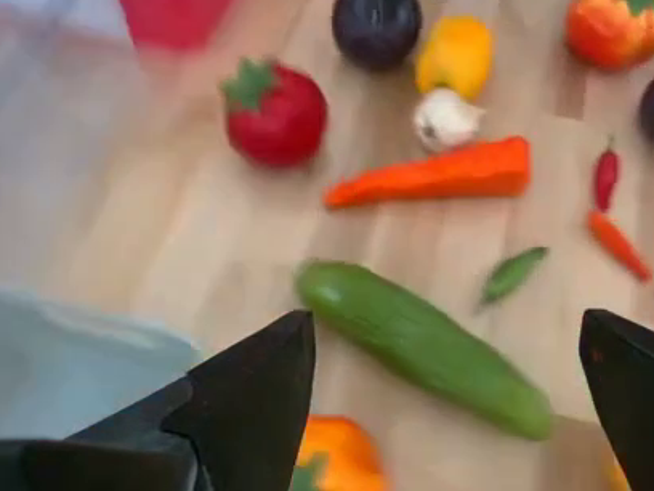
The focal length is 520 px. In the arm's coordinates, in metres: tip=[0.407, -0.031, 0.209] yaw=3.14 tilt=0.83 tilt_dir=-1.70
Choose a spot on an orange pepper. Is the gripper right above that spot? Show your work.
Orange pepper: at (324, 490)
Spot straight below the gripper: (376, 441)
Error right in the picture ≈ -0.026 m
Error up in the picture ≈ -0.024 m
Picture right, in the arm's axes = (cos(yaw), sin(yaw)) = (cos(3.14), sin(3.14)) = (-1.000, 0.002)
Picture up, in the arm's axes = (-sin(yaw), cos(yaw)) = (-0.002, -1.000)
Move = error right × picture right + error up × picture up = -0.026 × (-1.000, 0.002) + (-0.024) × (-0.002, -1.000) = (0.026, 0.024) m
New position = tip + move = (0.407, -0.031) + (0.026, 0.024) = (0.433, -0.007) m
Length of the move = √(0.026² + 0.024²) = 0.035 m
Lined up (within 0.02 m)? 0.035 ≥ 0.02, so no
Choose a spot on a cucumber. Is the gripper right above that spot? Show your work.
Cucumber: at (420, 345)
Spot straight below the gripper: (376, 441)
Error right in the picture ≈ 0.023 m
Error up in the picture ≈ 0.049 m
Picture right, in the arm's axes = (cos(yaw), sin(yaw)) = (cos(3.14), sin(3.14)) = (-1.000, 0.002)
Picture up, in the arm's axes = (-sin(yaw), cos(yaw)) = (-0.002, -1.000)
Move = error right × picture right + error up × picture up = 0.023 × (-1.000, 0.002) + 0.049 × (-0.002, -1.000) = (-0.023, -0.049) m
New position = tip + move = (0.407, -0.031) + (-0.023, -0.049) = (0.384, -0.080) m
Length of the move = √((-0.023)² + (-0.049)²) = 0.054 m
Lined up (within 0.02 m)? 0.054 ≥ 0.02, so no
